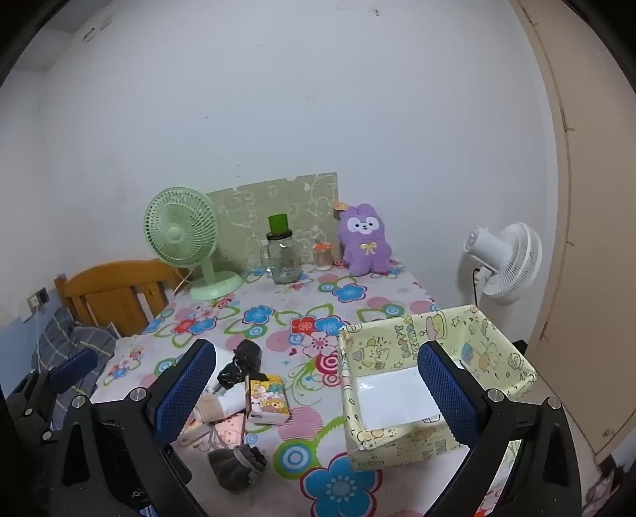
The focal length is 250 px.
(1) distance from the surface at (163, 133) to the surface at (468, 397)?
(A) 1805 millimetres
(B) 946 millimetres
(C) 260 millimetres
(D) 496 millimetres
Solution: (B)
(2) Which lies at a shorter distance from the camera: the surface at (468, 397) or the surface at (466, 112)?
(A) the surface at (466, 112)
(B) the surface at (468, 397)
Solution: (B)
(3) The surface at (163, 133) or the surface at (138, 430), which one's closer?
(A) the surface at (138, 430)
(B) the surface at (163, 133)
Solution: (A)
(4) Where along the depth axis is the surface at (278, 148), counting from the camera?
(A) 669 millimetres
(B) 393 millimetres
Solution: (A)
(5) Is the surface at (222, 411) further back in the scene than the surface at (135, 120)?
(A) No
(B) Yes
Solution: (A)
